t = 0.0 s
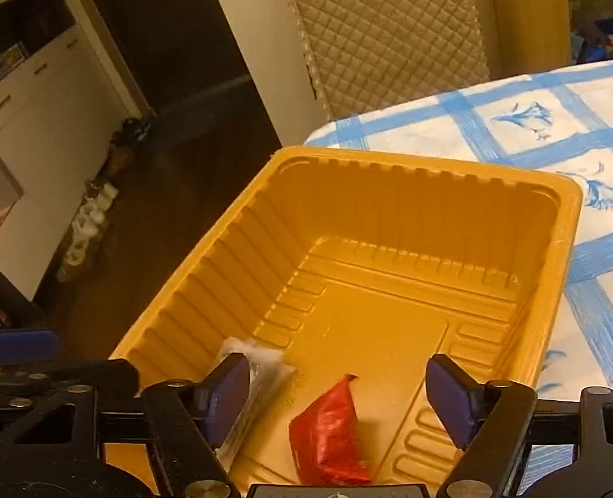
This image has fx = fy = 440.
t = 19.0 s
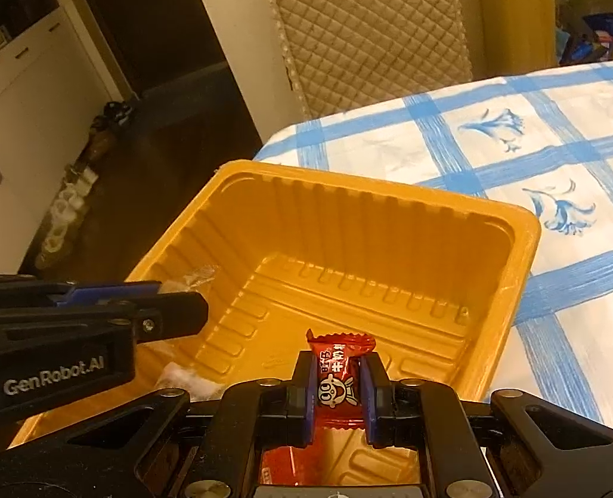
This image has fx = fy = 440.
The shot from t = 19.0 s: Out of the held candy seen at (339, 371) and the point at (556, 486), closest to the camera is the point at (556, 486).
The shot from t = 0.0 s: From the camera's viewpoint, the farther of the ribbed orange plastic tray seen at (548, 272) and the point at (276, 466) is the point at (276, 466).
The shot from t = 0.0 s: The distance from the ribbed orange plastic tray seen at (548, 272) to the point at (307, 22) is ninety centimetres.
